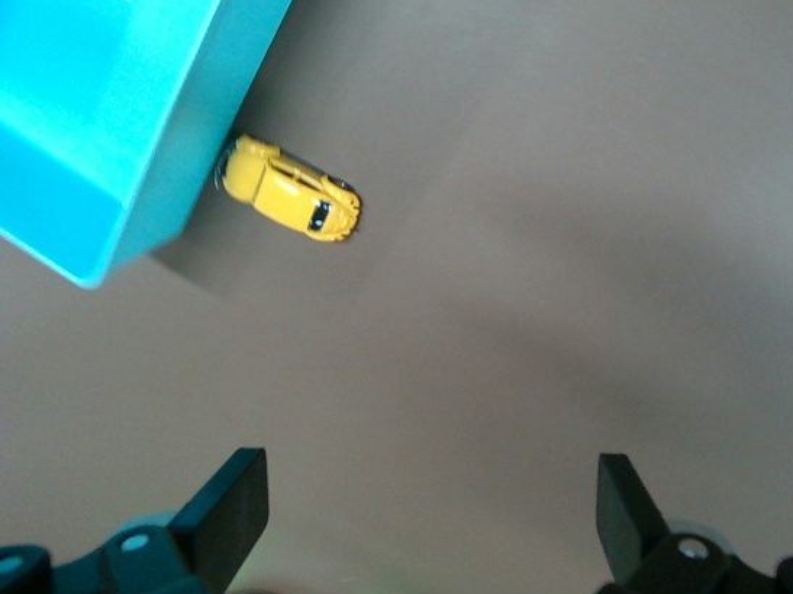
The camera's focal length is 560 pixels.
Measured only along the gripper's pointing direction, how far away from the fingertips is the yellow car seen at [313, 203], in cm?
~25.6 cm.
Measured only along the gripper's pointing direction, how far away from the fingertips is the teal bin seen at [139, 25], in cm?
~27.7 cm.
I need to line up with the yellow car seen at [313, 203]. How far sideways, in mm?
Left: 104 mm.
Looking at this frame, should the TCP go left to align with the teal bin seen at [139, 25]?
Yes.
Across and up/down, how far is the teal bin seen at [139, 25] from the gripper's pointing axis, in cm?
Left: 23.9 cm / up: 22.5 cm.
